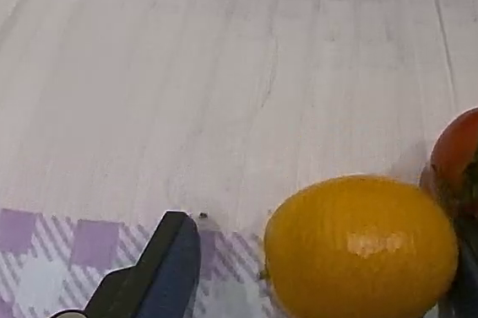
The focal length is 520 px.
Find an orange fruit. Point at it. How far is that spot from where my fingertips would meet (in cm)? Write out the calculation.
Where the fingertips would meet: pixel (316, 221), depth ≈ 13.1 cm
Orange fruit: pixel (359, 253), depth ≈ 9.2 cm
Ahead = object depth - fingertip depth = 9.2 - 13.1 = -3.9 cm
Right of the fingertips ≈ 0.8 cm
Down from the fingertips ≈ -0.4 cm
Straight-line distance = √(ahead² + right² + down²) = √((-3.9)² + 0.8² + (-0.4)²) = 4.0 cm
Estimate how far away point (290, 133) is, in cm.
14.1
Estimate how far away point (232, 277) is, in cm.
11.7
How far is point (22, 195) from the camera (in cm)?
12.7
